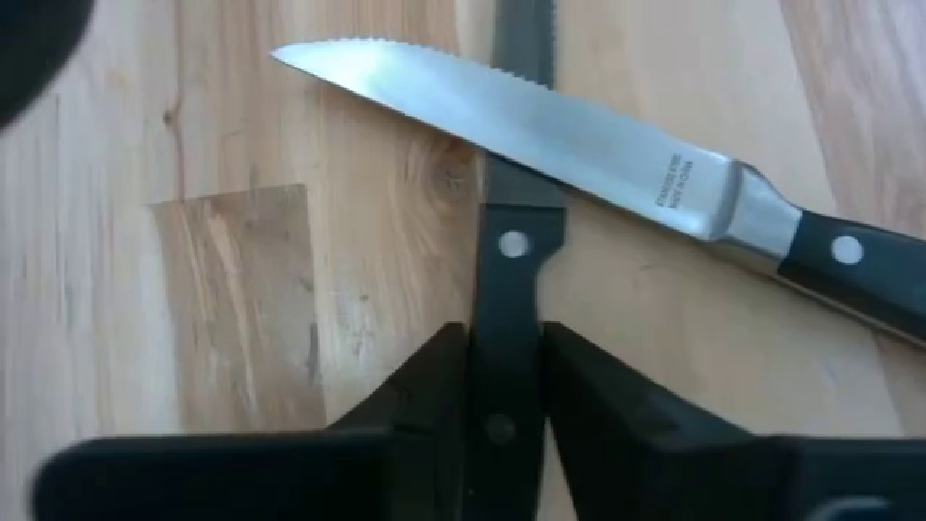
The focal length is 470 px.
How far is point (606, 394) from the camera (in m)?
0.07
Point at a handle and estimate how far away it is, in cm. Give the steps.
Position in the image: (857, 262)
Endpoints: (849, 311), (882, 230)
Apparent size = √((882 − 849)² + (311 − 230)²) = 87 px
Physical size ≈ 1.8 cm
Depth = focal length × physical size ÷ apparent size = 470 × 1.8 ÷ 87 = 9.7 cm
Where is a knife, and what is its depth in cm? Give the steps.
Position in the image: (686, 187)
Endpoints: (599, 198), (634, 120)
Apparent size = √((634 − 599)² + (198 − 120)²) = 85 px
Physical size ≈ 1.8 cm
Depth = focal length × physical size ÷ apparent size = 470 × 1.8 ÷ 85 = 10.0 cm
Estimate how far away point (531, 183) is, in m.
0.10
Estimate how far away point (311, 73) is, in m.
0.10
